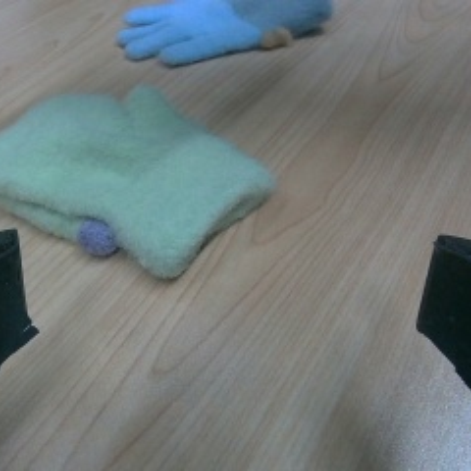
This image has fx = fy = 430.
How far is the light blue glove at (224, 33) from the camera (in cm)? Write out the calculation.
Physical size: about 12.7 cm
Opposite edges: (118, 33), (313, 33)
Size in pixels = 313 - 118 = 195 px
Depth = focal length * physical size / size in pixels = 430 * 12.7 / 195 = 28.0 cm
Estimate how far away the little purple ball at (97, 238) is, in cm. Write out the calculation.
Physical size: about 1.3 cm
Opposite edges: (97, 220), (97, 256)
Size in pixels = 256 - 220 = 36 px
Depth = focal length * physical size / size in pixels = 430 * 1.3 / 36 = 15.5 cm
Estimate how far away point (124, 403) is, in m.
0.122
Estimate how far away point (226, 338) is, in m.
0.132
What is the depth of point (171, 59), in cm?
25.5
